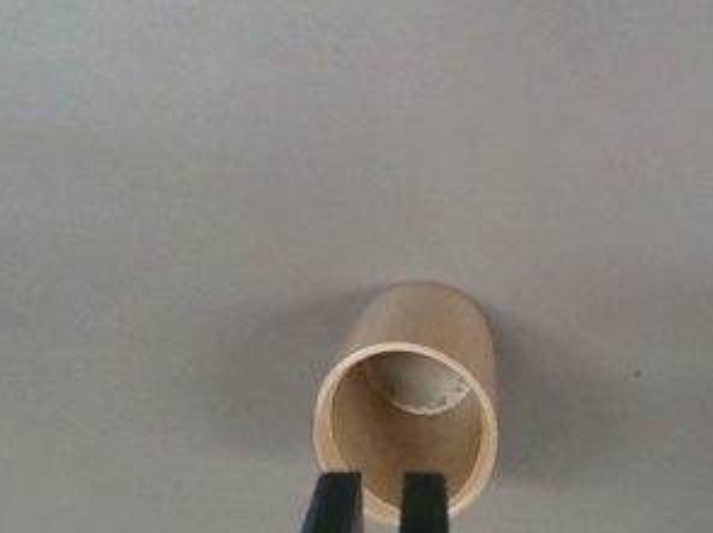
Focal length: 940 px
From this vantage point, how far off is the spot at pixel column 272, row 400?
about 54.9 centimeters
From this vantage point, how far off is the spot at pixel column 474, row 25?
about 49.0 centimeters
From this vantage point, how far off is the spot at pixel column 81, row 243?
about 54.5 centimeters
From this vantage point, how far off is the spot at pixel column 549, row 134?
about 49.7 centimeters
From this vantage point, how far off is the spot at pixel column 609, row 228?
about 50.3 centimeters
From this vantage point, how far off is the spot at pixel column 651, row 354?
about 51.5 centimeters
